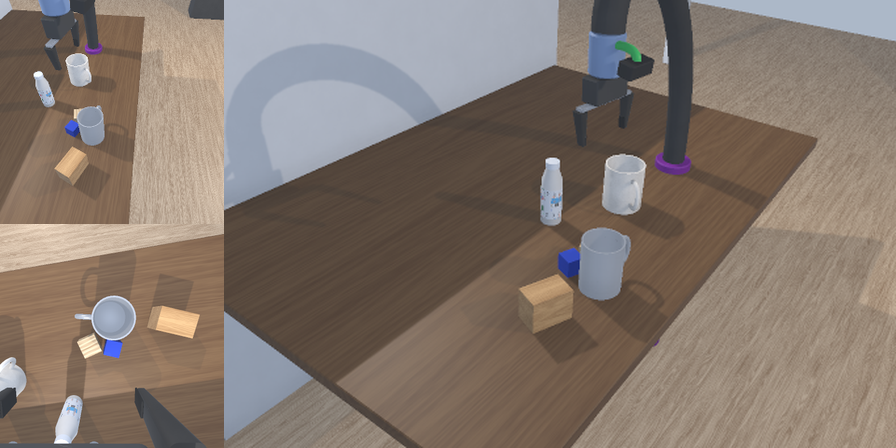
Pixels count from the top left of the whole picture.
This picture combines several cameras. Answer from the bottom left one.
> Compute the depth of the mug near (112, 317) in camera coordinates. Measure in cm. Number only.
40.0
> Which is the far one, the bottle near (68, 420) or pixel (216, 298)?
pixel (216, 298)
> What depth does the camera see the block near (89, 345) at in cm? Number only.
36.6
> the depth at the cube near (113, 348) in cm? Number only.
37.7
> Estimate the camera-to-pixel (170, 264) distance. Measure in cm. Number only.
39.9
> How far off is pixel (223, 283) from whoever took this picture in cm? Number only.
41.5
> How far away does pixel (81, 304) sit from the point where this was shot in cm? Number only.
39.4
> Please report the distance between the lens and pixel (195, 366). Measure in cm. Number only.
43.6
